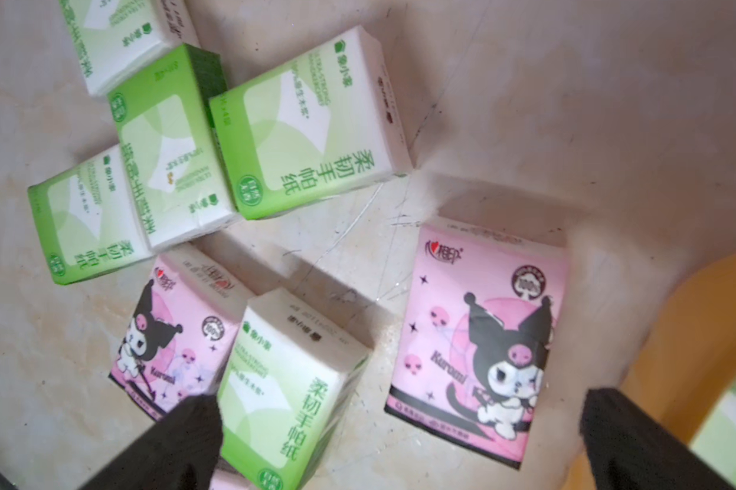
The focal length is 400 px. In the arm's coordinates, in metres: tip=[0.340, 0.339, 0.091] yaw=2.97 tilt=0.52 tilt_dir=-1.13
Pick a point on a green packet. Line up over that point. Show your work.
Green packet: at (92, 239)
Going straight down, the gripper lands at: (439, 345)
Error right in the picture: about -0.176 m
Error up in the picture: about 0.027 m
Picture right, in the arm's axes = (cos(yaw), sin(yaw)) = (cos(2.97), sin(2.97)) = (-0.985, 0.171)
Picture up, in the arm's axes = (-sin(yaw), cos(yaw)) = (-0.171, -0.985)
Move = error right * picture right + error up * picture up = -0.176 * (-0.985, 0.171) + 0.027 * (-0.171, -0.985) = (0.169, -0.057) m
Target = tip + move = (0.340, 0.339) + (0.169, -0.057) = (0.509, 0.282) m
Distance to move = sqrt(0.169^2 + (-0.057)^2) = 0.178 m
Lined up before moving (within 0.02 m)? 0.178 >= 0.02, so no
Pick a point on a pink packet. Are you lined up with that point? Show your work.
Pink packet: at (489, 281)
Going straight down, the gripper lands at: (439, 345)
Error right in the picture: about 0.017 m
Error up in the picture: about 0.023 m
Picture right, in the arm's axes = (cos(yaw), sin(yaw)) = (cos(2.97), sin(2.97)) = (-0.985, 0.171)
Picture up, in the arm's axes = (-sin(yaw), cos(yaw)) = (-0.171, -0.985)
Move = error right * picture right + error up * picture up = 0.017 * (-0.985, 0.171) + 0.023 * (-0.171, -0.985) = (-0.021, -0.020) m
Target = tip + move = (0.340, 0.339) + (-0.021, -0.020) = (0.319, 0.319) m
Distance to move = sqrt((-0.021)^2 + (-0.020)^2) = 0.029 m
Lined up (within 0.02 m)? 0.029 >= 0.02, so no
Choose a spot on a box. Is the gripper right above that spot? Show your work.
Box: at (308, 126)
Going straight down, the gripper lands at: (439, 345)
Error right in the picture: about -0.051 m
Error up in the picture: about 0.074 m
Picture right, in the arm's axes = (cos(yaw), sin(yaw)) = (cos(2.97), sin(2.97)) = (-0.985, 0.171)
Picture up, in the arm's axes = (-sin(yaw), cos(yaw)) = (-0.171, -0.985)
Move = error right * picture right + error up * picture up = -0.051 * (-0.985, 0.171) + 0.074 * (-0.171, -0.985) = (0.038, -0.082) m
Target = tip + move = (0.340, 0.339) + (0.038, -0.082) = (0.378, 0.257) m
Distance to move = sqrt(0.038^2 + (-0.082)^2) = 0.090 m
Lined up (within 0.02 m)? 0.090 >= 0.02, so no
